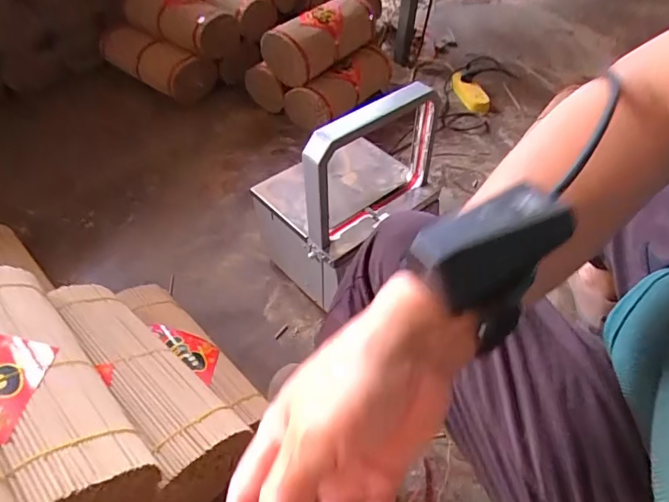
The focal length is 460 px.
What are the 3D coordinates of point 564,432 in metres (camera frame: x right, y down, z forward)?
(0.142, 0.112, 0.278)

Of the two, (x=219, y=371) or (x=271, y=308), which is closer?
(x=219, y=371)

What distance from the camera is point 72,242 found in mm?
984

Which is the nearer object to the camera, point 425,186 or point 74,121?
point 425,186

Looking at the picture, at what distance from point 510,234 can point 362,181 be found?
0.687 metres

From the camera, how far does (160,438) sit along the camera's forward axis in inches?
19.69

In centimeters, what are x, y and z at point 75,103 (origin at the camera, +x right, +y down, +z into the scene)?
(-78.9, -45.0, 143.9)

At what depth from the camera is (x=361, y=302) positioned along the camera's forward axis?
0.402 meters

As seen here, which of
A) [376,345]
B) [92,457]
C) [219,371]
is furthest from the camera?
[219,371]

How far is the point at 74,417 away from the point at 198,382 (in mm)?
184

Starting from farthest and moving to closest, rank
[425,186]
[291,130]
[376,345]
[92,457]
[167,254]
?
[291,130] → [167,254] → [425,186] → [92,457] → [376,345]

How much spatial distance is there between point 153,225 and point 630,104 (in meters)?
0.962

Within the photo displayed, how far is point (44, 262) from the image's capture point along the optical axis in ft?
3.177

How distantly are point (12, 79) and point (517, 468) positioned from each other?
1619 millimetres

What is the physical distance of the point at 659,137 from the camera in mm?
238

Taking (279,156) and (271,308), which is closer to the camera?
(271,308)

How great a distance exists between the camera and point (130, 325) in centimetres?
63.4

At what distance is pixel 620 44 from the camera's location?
7.127ft

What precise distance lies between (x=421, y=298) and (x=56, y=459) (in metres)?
0.372

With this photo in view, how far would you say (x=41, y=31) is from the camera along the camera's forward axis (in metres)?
1.305

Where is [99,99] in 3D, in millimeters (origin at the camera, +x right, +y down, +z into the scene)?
(-713, -460, 1428)

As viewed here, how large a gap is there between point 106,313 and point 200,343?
0.476 ft

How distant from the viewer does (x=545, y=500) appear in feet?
0.905
